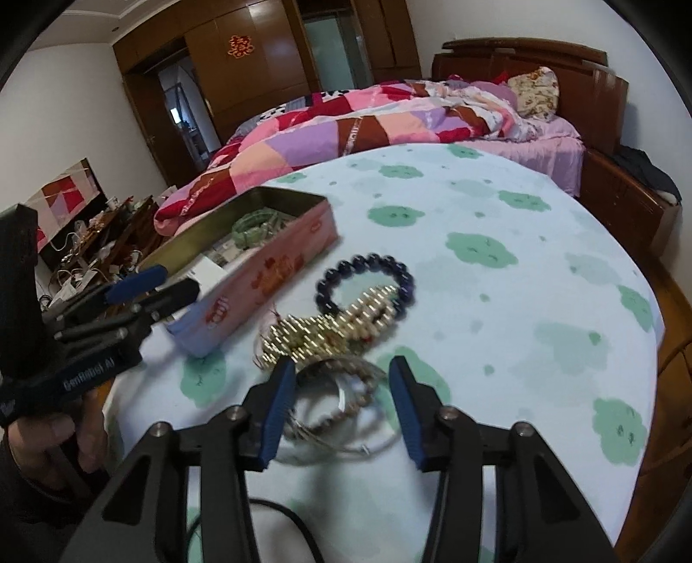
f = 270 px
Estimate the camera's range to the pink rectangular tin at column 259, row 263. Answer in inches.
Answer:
about 8.5 inches
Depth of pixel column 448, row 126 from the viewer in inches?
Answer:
about 32.3 inches
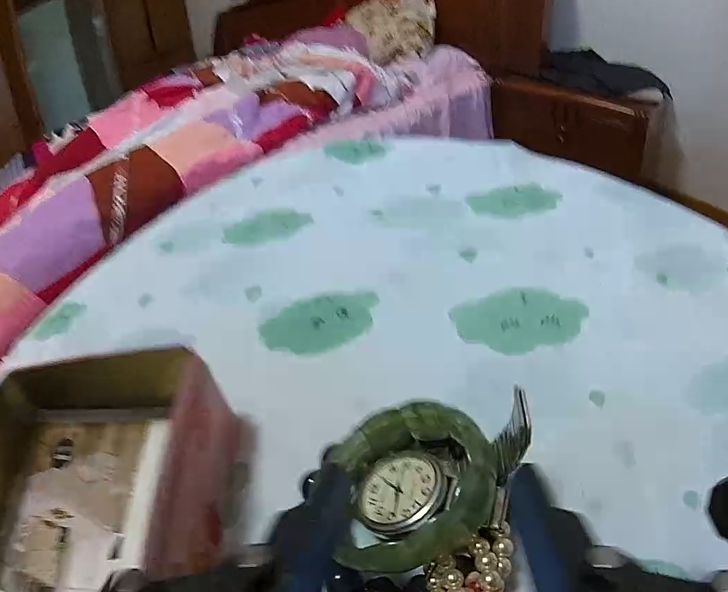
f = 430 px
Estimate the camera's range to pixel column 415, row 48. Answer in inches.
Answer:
about 50.6 inches
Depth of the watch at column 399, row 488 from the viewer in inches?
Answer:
about 5.0 inches
